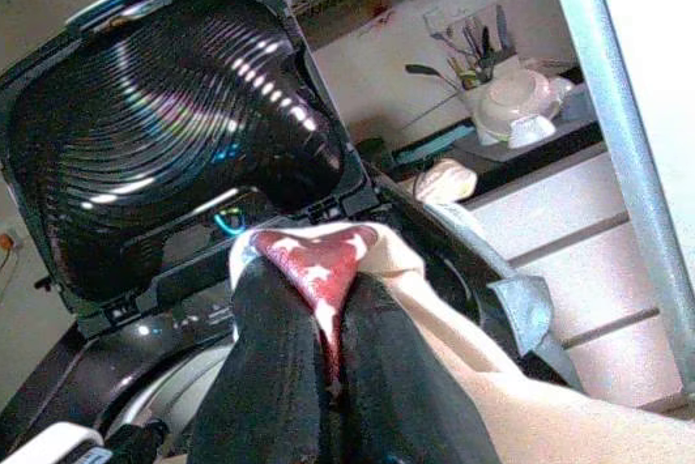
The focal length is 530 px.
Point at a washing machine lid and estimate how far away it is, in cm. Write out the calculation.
Location: (174, 124)
Endpoints: (19, 206), (313, 68)
Size in the image = √((313 − 19)² + (206 − 68)²) = 325 px
True size ≈ 45.7 cm
Depth = focal length × true size / size in the image = 530 × 45.7 / 325 = 74.5 cm
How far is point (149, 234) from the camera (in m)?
0.742
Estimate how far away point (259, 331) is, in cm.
7.3
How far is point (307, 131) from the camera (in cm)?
67.3
